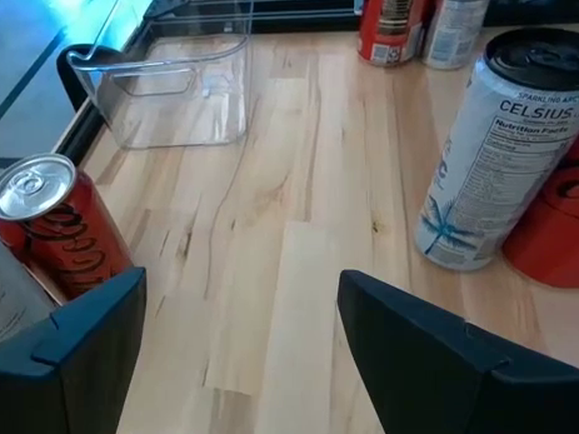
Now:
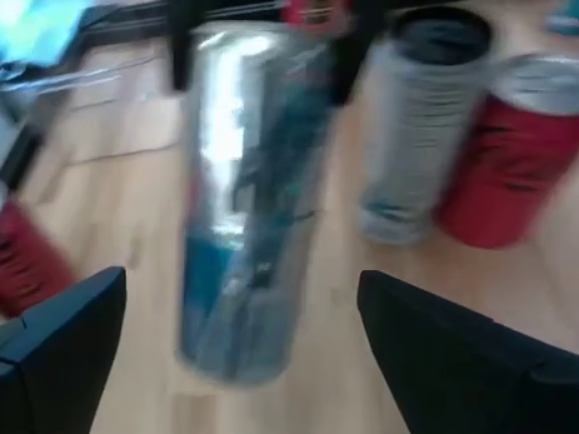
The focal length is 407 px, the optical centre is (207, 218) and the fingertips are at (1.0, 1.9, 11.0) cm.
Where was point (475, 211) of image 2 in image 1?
[551, 247]
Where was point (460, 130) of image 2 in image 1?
[553, 160]
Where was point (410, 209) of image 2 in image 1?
[479, 236]
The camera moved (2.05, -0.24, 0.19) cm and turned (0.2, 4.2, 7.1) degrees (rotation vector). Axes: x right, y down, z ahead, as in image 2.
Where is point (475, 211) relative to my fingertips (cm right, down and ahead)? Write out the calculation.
Match in image 1: (551, 247)
Lens distortion: small
With the camera's turn undone = (551, 247) rotated by (-0.2, -4.2, -7.1) degrees = (504, 208)
Parallax in x = 504 − 475 = 29 px
Pixels from centre = 504 − 207 = 297 px
Depth = (focal length × move right − pixels from centre × move ahead) ÷ parallax = (407 × 2.05 − 297 × 0.19) ÷ 29 = (834.35 − 56.43) ÷ 29 = 777.92 ÷ 29 = 26.8 cm
Right of the camera ≈ 17.9 cm
Down from the camera ≈ -0.5 cm
From the fingertips = (right, down, depth) − fingertips = (17.9, -0.5, 26.8) − (1.0, 1.9, 11.0) = (16.9, -2.4, 15.8) cm
Would closing now pinch that exact spot? no
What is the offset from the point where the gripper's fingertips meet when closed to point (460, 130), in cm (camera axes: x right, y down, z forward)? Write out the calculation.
Match in image 1: (553, 160)
Lens distortion: small
With the camera's turn undone = (553, 160) rotated by (-0.2, -4.2, -7.1) degrees = (495, 126)
Parallax in x = 495 − 460 = 35 px
Pixels from centre = 495 − 207 = 288 px
Depth = (focal length × move right − pixels from centre × move ahead) ÷ parallax = (407 × 2.05 − 288 × 0.19) ÷ 35 = (834.35 − 54.72) ÷ 35 = 779.63 ÷ 35 = 22.3 cm
Right of the camera ≈ 14.0 cm
Down from the camera ≈ -4.9 cm
From the fingertips = (right, down, depth) − fingertips = (14.0, -4.9, 22.3) − (1.0, 1.9, 11.0) = (13.0, -6.8, 11.3) cm
Would closing now pinch that exact spot? no
